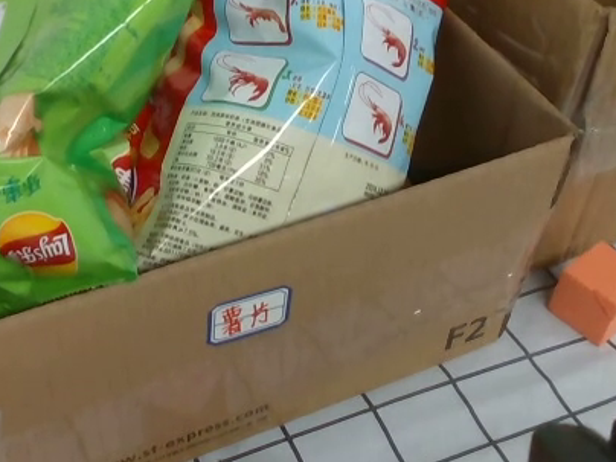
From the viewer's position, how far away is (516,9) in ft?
1.549

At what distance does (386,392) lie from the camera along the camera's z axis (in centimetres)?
49.8

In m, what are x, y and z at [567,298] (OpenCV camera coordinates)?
(0.145, 0.038, 0.533)

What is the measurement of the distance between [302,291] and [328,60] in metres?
0.100

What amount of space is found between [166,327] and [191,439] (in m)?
0.099

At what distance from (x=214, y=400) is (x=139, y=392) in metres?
0.045

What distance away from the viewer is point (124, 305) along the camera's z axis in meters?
0.343

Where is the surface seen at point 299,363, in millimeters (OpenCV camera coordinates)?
(-4, 63, 434)

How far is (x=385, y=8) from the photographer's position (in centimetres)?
42.7

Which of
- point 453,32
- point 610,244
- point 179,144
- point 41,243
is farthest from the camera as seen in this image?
point 610,244

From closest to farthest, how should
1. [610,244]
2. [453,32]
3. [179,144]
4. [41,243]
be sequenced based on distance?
[41,243]
[179,144]
[453,32]
[610,244]

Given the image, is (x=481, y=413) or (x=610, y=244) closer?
(x=481, y=413)

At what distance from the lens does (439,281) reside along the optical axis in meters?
0.443

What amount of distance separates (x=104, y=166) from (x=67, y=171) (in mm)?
38

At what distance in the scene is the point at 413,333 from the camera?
1.539 feet

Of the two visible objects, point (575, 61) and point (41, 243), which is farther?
point (575, 61)

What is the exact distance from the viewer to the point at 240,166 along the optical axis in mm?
392

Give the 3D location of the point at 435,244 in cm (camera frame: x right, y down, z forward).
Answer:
(5.7, 0.6, 41.7)

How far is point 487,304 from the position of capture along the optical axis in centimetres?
48.6

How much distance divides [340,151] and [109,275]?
12.5cm

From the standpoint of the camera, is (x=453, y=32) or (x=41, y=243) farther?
(x=453, y=32)

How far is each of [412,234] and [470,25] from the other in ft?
0.514

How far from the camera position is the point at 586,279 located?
520 mm
